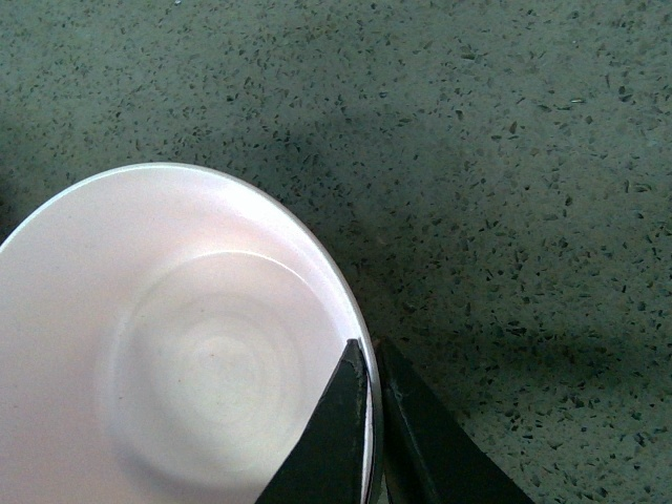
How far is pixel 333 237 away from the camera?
0.140 m

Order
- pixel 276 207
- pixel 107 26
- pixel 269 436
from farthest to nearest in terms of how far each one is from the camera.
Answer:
pixel 107 26, pixel 276 207, pixel 269 436

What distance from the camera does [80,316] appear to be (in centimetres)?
13.9

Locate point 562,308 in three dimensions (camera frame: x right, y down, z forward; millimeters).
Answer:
(65, 15, 119)

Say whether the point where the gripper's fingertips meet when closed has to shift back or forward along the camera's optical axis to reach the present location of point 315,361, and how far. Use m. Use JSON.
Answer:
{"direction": "forward", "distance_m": 0.028}

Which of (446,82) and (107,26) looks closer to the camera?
(446,82)

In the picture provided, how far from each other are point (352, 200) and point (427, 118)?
0.038 m

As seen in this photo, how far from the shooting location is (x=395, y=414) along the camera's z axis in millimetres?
79

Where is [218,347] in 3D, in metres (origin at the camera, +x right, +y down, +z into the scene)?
(-0.039, 0.030, 0.139)

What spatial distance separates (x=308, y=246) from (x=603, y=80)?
0.106 m

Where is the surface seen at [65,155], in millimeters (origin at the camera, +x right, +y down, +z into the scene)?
(-117, -44, 179)

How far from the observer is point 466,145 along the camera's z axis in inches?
5.32

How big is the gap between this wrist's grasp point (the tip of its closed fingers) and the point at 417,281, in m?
0.038

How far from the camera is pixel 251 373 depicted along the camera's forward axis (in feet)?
0.438

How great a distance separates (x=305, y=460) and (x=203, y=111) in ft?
0.469

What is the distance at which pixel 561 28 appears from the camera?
0.440 feet

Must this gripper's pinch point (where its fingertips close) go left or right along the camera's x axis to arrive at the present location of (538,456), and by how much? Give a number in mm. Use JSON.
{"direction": "right", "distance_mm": 28}

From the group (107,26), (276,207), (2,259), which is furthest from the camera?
(107,26)

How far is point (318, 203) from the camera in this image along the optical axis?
14.4 cm

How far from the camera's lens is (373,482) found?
8.2 centimetres

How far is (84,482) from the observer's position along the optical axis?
13.0 cm

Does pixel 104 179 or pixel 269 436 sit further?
pixel 104 179

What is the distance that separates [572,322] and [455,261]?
37 millimetres

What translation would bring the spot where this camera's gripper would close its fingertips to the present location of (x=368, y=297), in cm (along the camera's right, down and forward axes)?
(0.2, -1.0, 3.3)

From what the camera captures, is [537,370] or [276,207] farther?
[537,370]

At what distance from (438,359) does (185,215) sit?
88 millimetres
